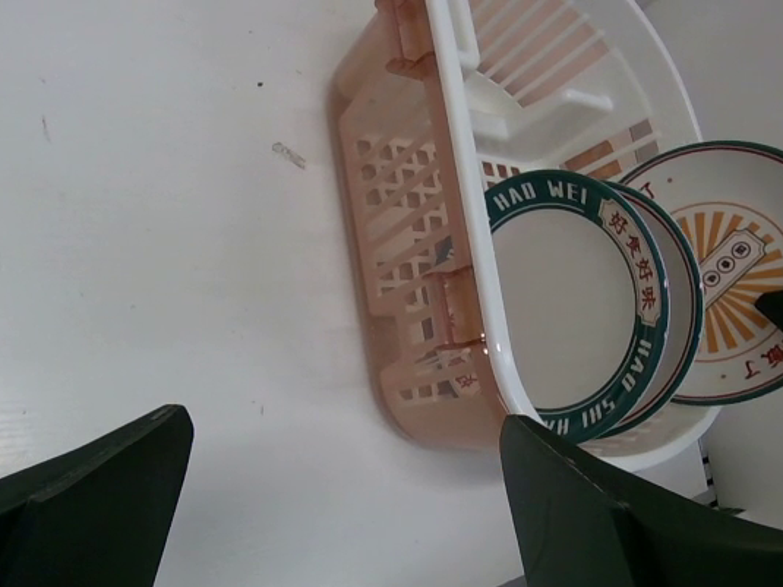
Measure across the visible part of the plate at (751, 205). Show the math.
True size ≈ 19.0 cm
Opposite edges: (718, 142), (776, 388)
Size in pixels = √((776 − 718)² + (388 − 142)²) = 253 px
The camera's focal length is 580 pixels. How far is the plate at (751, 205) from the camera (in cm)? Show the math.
Depth = focal length × true size ÷ size in pixels = 580 × 19.0 ÷ 253 = 43.6 cm
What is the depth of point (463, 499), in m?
0.50
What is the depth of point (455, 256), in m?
0.34
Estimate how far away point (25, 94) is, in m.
0.35
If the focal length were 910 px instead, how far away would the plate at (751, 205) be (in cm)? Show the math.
Depth = focal length × true size ÷ size in pixels = 910 × 19.0 ÷ 253 = 68.3 cm
